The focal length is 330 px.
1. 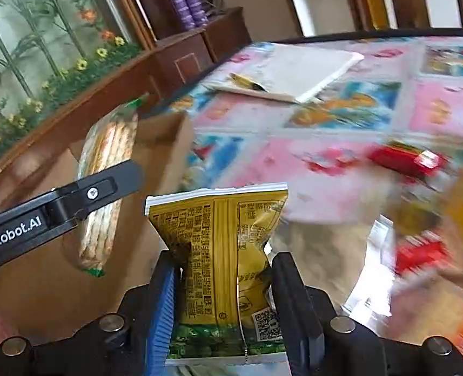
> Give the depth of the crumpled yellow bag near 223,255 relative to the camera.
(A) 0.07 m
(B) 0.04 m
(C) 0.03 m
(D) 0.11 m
D
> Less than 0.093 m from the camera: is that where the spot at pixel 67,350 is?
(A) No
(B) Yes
B
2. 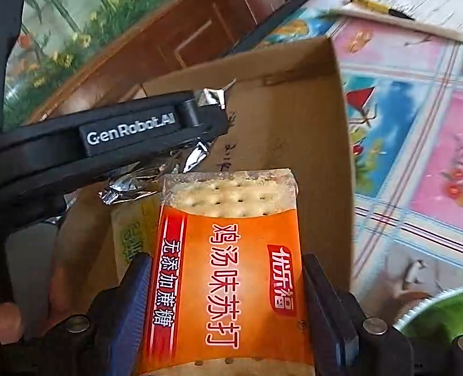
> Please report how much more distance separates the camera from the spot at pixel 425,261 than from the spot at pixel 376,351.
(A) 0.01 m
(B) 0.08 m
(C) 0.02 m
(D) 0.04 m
B
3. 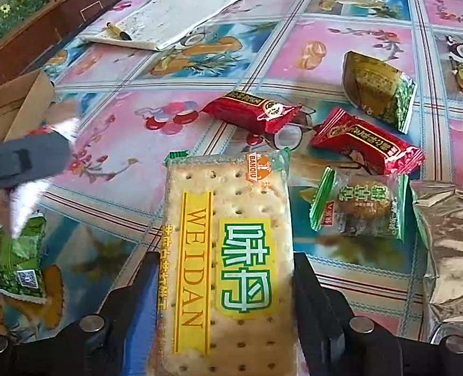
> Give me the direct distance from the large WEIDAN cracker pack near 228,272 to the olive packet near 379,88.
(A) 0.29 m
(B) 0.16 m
B
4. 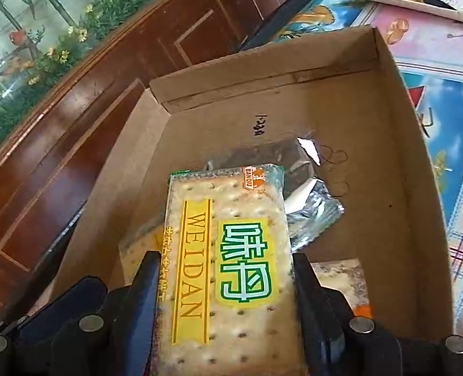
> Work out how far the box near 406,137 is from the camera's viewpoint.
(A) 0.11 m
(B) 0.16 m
B
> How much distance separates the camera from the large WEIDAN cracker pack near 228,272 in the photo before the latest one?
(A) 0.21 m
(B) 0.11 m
B
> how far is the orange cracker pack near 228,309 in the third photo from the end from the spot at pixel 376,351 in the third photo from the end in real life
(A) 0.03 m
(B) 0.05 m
B
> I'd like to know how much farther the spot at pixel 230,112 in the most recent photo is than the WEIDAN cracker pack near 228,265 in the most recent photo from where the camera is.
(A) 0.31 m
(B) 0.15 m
B
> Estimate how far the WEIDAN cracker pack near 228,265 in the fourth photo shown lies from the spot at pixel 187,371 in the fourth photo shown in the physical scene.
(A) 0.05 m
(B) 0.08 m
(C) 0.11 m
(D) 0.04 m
D
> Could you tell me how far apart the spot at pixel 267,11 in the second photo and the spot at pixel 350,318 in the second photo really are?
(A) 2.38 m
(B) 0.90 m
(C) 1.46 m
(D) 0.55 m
C
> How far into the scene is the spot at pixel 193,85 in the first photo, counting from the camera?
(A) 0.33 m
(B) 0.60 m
B
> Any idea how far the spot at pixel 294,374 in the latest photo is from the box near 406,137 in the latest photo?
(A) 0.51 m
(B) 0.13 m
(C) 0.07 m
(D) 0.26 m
B
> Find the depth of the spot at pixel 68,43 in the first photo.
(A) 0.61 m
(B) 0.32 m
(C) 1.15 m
C
